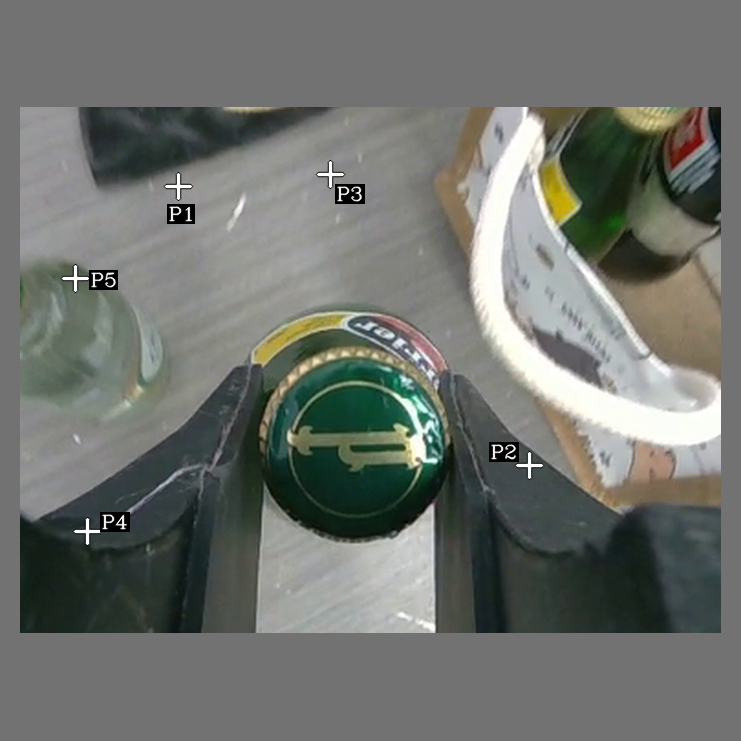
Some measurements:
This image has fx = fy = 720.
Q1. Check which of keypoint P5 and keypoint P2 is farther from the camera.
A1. Keypoint P5.

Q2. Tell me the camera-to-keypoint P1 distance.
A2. 430 mm.

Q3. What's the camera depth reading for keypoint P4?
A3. 68 mm.

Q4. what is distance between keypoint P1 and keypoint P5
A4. 159 mm.

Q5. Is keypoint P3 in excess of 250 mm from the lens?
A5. Yes.

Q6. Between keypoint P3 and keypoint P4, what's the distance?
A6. 393 mm.

